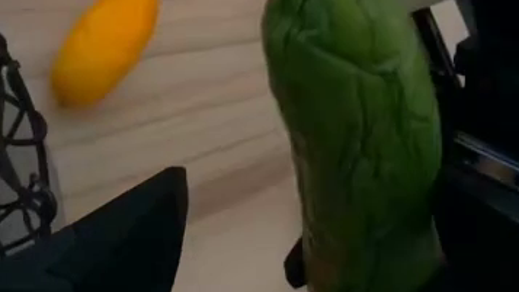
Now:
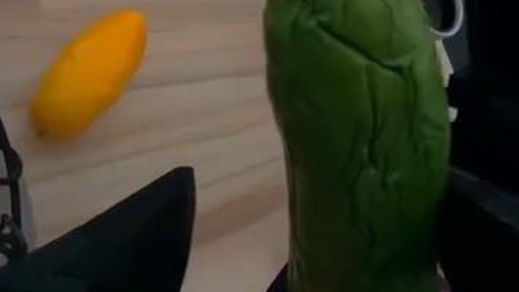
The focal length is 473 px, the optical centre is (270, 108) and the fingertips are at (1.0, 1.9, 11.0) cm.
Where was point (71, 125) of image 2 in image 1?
[90, 94]
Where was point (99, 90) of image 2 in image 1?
[115, 59]
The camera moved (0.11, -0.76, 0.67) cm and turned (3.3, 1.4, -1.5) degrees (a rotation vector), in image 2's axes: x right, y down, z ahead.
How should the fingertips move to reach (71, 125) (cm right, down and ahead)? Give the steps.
In image 1: (90, 94)
Lens distortion: small
With the camera's turn undone = (90, 94) rotated by (-3.3, -1.4, 1.5) degrees = (77, 116)
Parallax in y = 116 - 125 = -9 px, too small to triangulate
Depth by eye ≈ 32.4 cm
Right of the camera = (x - centre x) * depth / focal length = (71 - 270) * 32.4 / 473 = -13.6 cm
Down from the camera = (y - centre y) * depth / focal length = (125 - 108) * 32.4 / 473 = 1.2 cm
From the fingertips = (right, down, depth) - fingertips = (-13.6, 1.2, 32.4) - (1.0, 1.9, 11.0) = (-14.6, -0.7, 21.4) cm
Between the fingers? no
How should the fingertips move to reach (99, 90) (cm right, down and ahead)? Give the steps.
In image 1: (115, 59)
Lens distortion: small
With the camera's turn undone = (115, 59) rotated by (-3.3, -1.4, 1.5) degrees = (104, 82)
Parallax in y = 82 - 90 = -8 px, too small to triangulate
Depth by eye ≈ 32.9 cm
Right of the camera = (x - centre x) * depth / focal length = (99 - 270) * 32.9 / 473 = -11.9 cm
Down from the camera = (y - centre y) * depth / focal length = (90 - 108) * 32.9 / 473 = -1.3 cm
From the fingertips = (right, down, depth) - fingertips = (-11.9, -1.3, 32.9) - (1.0, 1.9, 11.0) = (-12.9, -3.2, 21.9) cm
Between the fingers? no
